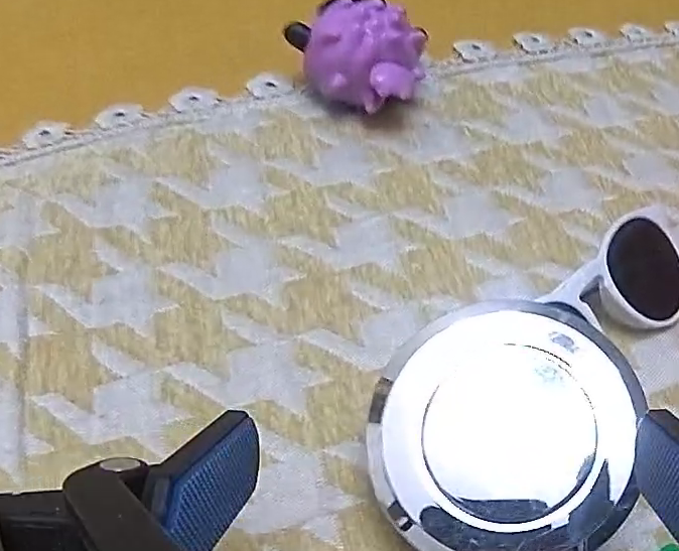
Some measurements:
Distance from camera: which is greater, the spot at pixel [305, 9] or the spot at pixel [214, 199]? The spot at pixel [305, 9] is farther.
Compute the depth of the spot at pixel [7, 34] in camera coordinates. 37.0 cm or so.
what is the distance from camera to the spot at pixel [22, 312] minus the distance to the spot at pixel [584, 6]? -15.5 cm, approximately.
